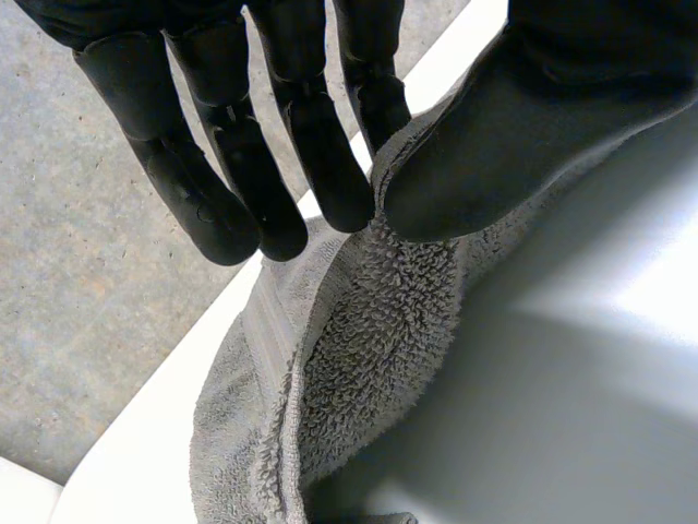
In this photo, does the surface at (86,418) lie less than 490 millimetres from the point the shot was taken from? no
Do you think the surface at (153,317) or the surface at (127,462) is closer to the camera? Comparing how far the surface at (153,317) and the surface at (127,462) are from the camera, the nearer is the surface at (127,462).
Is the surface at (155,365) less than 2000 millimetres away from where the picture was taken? yes
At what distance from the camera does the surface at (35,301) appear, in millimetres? The surface at (35,301) lies at roughly 598 millimetres from the camera.
